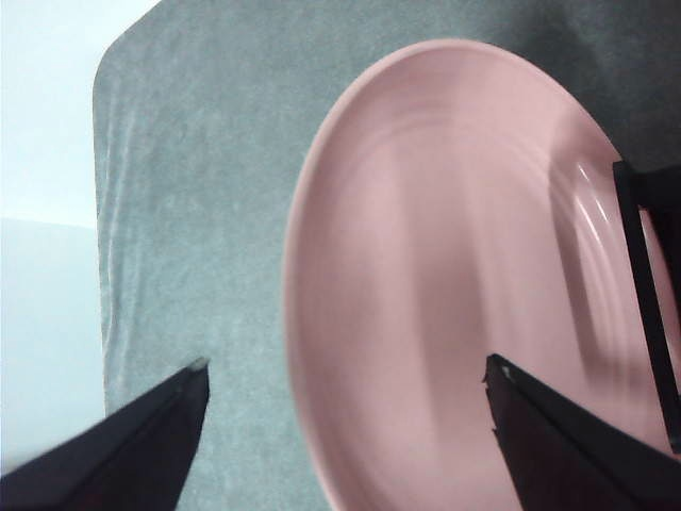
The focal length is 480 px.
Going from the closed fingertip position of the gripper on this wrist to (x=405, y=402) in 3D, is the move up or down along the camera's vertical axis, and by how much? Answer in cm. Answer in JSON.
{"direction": "down", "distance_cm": 2.4}

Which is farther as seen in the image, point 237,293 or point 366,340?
point 237,293

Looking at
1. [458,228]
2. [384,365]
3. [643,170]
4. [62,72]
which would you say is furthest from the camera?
[62,72]

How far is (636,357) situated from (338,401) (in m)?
0.146

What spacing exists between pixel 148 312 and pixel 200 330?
94mm

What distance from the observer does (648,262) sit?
19.8cm

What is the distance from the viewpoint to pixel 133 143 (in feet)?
1.865

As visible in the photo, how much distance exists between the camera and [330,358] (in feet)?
0.536

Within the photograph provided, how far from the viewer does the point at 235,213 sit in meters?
0.447

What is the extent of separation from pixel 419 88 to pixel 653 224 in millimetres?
138

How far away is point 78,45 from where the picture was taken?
59.6cm

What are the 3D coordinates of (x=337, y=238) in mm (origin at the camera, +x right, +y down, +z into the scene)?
(-4, -6, 175)

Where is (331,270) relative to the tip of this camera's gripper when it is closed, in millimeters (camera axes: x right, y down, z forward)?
(-7, -24, 48)

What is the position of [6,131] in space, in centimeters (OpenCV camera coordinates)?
(-47.9, -17.5, 67.8)

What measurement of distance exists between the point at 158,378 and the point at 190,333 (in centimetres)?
7.1

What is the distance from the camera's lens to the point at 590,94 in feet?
0.878

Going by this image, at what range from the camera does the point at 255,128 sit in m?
0.438

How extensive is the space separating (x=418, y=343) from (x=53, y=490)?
0.135 metres

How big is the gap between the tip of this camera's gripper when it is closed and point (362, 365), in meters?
0.050

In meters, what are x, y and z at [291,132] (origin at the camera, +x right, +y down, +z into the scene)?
(-0.049, -0.105, 0.410)

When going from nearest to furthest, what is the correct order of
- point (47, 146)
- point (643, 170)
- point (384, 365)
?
point (384, 365), point (643, 170), point (47, 146)

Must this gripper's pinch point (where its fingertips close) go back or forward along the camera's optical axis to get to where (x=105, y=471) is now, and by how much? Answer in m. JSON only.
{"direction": "back", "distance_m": 0.043}

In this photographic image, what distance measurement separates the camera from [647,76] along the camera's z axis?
0.252 meters

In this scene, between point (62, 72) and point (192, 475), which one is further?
point (62, 72)

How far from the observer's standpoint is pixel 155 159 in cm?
53.7

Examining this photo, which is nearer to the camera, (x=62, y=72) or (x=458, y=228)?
(x=458, y=228)
